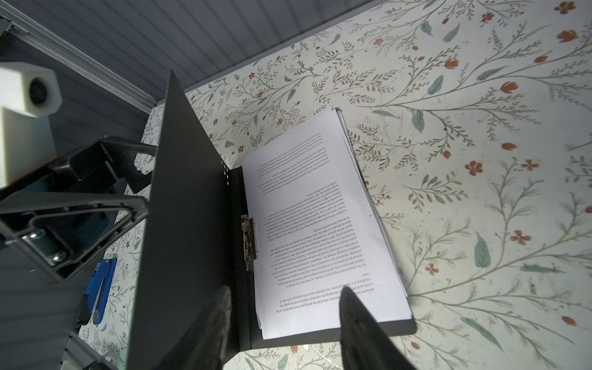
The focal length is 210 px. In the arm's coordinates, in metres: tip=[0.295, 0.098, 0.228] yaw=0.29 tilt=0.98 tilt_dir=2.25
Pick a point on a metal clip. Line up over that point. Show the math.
Metal clip: at (249, 244)
Going straight down, the gripper lands at: (366, 284)
Offset right in the picture ≈ -0.193 m
Offset up in the picture ≈ 0.061 m
Picture right, in the arm's axes = (cos(yaw), sin(yaw)) = (cos(0.29), sin(0.29)) = (0.958, 0.286)
Picture up, in the arm's axes = (-sin(yaw), cos(yaw)) = (-0.286, 0.958)
Move = offset right × picture right + offset up × picture up = -0.193 × (0.958, 0.286) + 0.061 × (-0.286, 0.958) = (-0.202, 0.003) m
New position = tip + move = (0.295, 0.098) + (-0.202, 0.003) = (0.093, 0.101) m
Length of the move = √((-0.202)² + 0.003²) = 0.202 m
Lined up before the move (within 0.02 m)? 0.202 ≥ 0.02, so no
